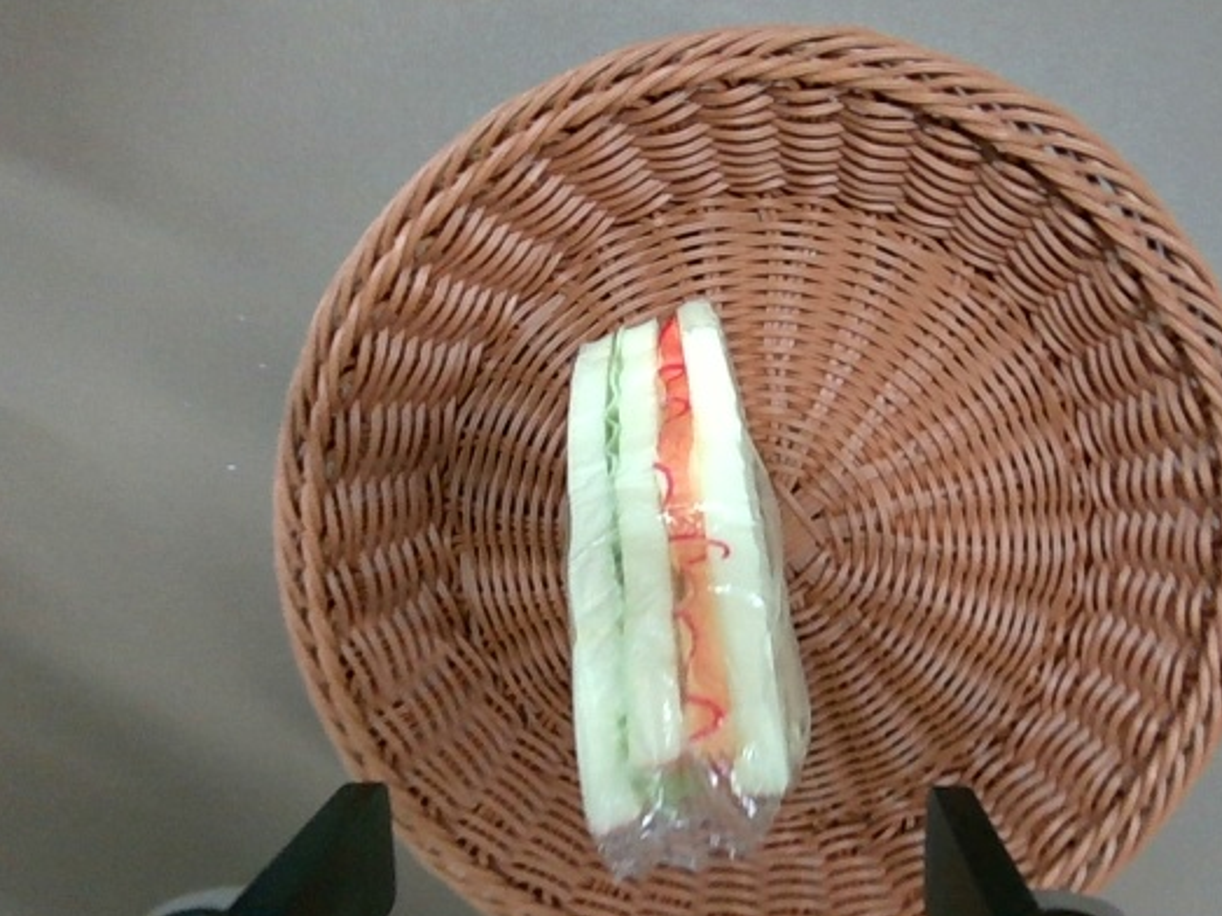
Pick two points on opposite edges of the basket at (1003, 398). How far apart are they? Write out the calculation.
Physical size ≈ 29.1 cm
Edge pixels: (339, 748), (1208, 272)
Apparent size = √((1208 − 339)² + (748 − 272)²) = 991 px
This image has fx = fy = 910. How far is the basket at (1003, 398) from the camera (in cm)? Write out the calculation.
Depth = focal length × physical size ÷ apparent size = 910 × 29.1 ÷ 991 = 26.7 cm
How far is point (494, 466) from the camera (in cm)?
30.7
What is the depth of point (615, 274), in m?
0.294
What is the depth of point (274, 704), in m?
0.339
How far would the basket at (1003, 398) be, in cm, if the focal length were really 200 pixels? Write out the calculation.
Depth = focal length × physical size ÷ apparent size = 200 × 29.1 ÷ 991 = 5.9 cm
